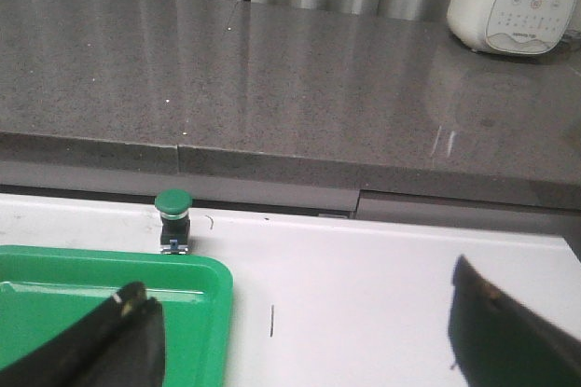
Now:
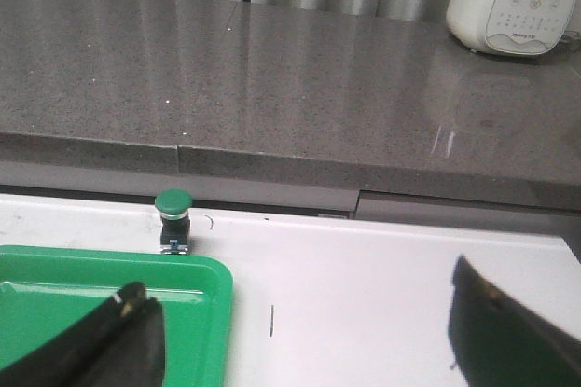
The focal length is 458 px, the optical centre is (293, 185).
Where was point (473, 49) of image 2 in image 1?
[473, 49]
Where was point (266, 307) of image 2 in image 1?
[266, 307]
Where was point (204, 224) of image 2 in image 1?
[204, 224]
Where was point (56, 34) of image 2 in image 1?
[56, 33]
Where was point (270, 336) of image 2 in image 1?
[271, 336]
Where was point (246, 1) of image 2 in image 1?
[246, 0]
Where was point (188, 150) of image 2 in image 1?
[189, 150]
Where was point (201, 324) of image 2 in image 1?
[202, 324]
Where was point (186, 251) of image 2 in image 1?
[186, 251]
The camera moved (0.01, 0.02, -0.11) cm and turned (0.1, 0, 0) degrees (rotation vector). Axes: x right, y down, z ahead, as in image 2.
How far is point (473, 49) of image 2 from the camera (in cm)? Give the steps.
Same point in image 1: (473, 49)
Lens distortion: small
With the camera's turn undone = (473, 49) rotated by (-0.1, 0, 0) degrees = (473, 50)
Parallax in y = 50 - 49 = 1 px, too small to triangulate
Depth by eye ≈ 92.5 cm
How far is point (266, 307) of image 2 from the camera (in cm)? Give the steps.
Same point in image 1: (266, 307)
Lens distortion: small
With the camera's turn undone = (266, 307) rotated by (-0.1, 0, 0) degrees = (266, 308)
Parallax in y = 308 - 307 = 1 px, too small to triangulate
Depth by eye ≈ 48.0 cm
